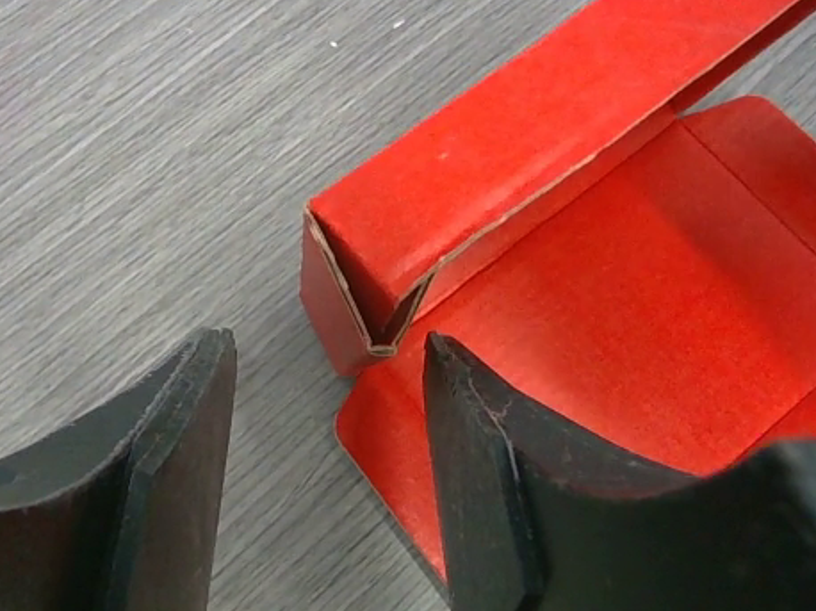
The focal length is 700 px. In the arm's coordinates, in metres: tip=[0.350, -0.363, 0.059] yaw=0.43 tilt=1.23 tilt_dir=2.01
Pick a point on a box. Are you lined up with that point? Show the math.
Box: pixel (672, 275)
Where the gripper would land, going straight down: (328, 351)
Error right in the picture ~ 0.094 m
Error up in the picture ~ 0.030 m
Picture right, in the arm's axes = (cos(yaw), sin(yaw)) = (cos(0.43), sin(0.43)) = (0.909, 0.417)
Picture up, in the arm's axes = (-sin(yaw), cos(yaw)) = (-0.417, 0.909)
Move = error right * picture right + error up * picture up = 0.094 * (0.909, 0.417) + 0.030 * (-0.417, 0.909) = (0.073, 0.066) m
Target = tip + move = (0.350, -0.363) + (0.073, 0.066) = (0.423, -0.297) m
Length of the move = sqrt(0.073**2 + 0.066**2) = 0.098 m
Lined up (within 0.02 m)? 0.098 >= 0.02, so no
